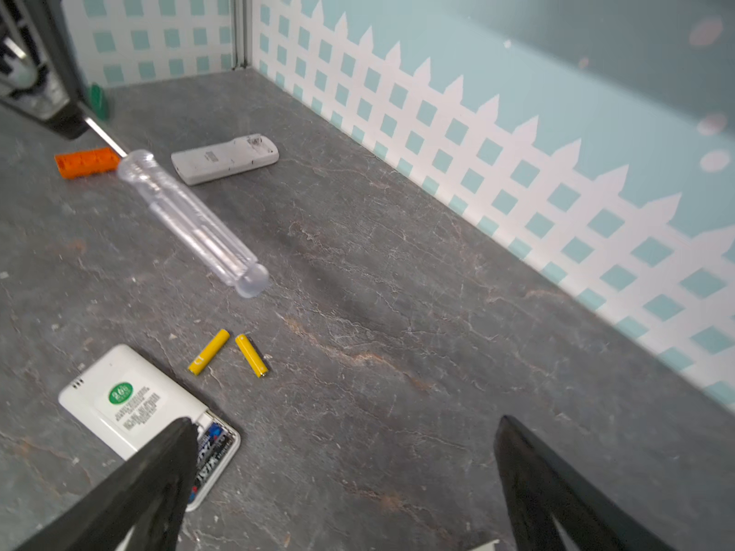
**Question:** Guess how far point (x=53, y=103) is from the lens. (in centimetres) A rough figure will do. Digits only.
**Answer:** 11

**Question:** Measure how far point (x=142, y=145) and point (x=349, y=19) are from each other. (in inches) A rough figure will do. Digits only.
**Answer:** 16

